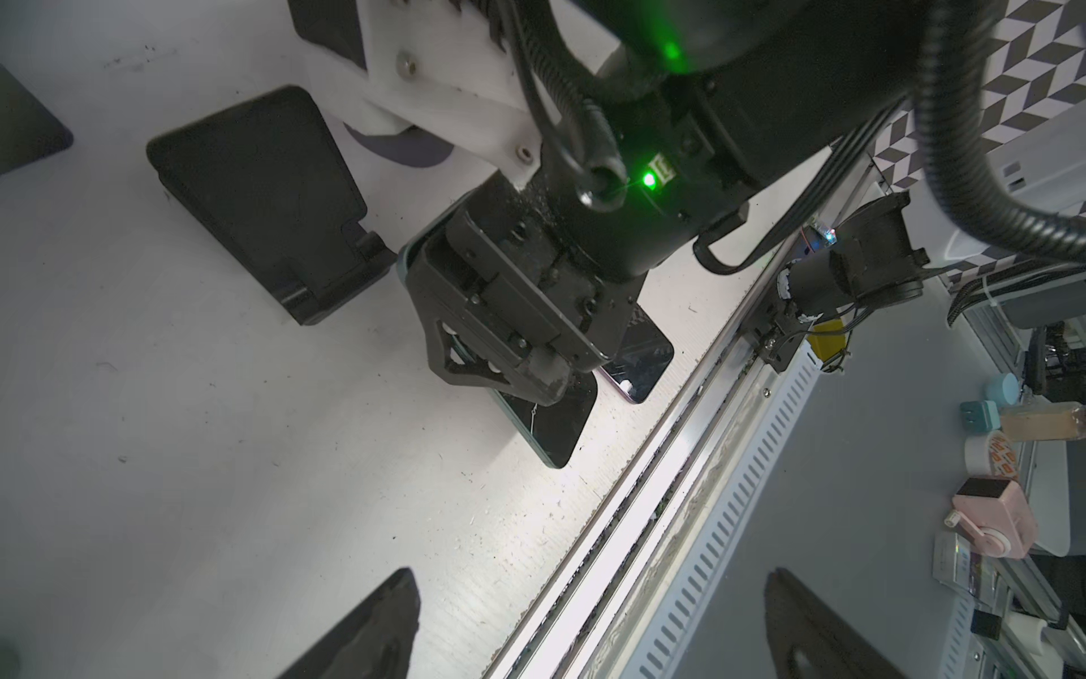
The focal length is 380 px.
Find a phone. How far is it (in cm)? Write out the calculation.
Location: (646, 352)
Edge pixels: (618, 388), (657, 326)
Span in pixels = √((657 - 618)² + (388 - 326)²) = 73 px
Real span ≈ 6.9 cm
Distance = focal length · real span / span in pixels = 380 · 6.9 / 73 = 35.9 cm
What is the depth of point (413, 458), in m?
0.264
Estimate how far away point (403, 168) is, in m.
0.296
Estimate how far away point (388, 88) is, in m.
0.121
